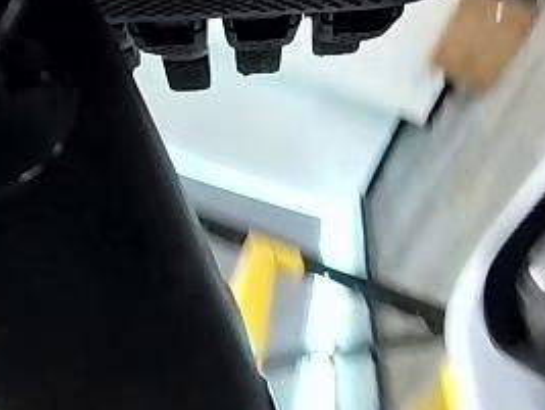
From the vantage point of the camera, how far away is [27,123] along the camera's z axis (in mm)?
53

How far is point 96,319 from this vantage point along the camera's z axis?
0.201 ft

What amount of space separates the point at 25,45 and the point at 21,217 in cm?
1.6

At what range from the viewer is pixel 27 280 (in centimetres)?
5.8

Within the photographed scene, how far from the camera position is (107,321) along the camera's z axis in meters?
0.062

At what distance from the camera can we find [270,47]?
0.127 metres

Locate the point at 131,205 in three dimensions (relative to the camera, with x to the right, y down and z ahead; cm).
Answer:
(-1.4, 0.0, 6.1)

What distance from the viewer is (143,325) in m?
0.064

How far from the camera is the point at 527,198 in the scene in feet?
1.370

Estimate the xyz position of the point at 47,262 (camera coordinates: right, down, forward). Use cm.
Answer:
(-2.2, 0.6, 5.8)

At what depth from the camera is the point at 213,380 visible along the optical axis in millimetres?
72

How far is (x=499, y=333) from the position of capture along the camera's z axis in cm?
39.7

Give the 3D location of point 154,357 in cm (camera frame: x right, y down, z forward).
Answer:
(-1.3, 1.7, 6.6)
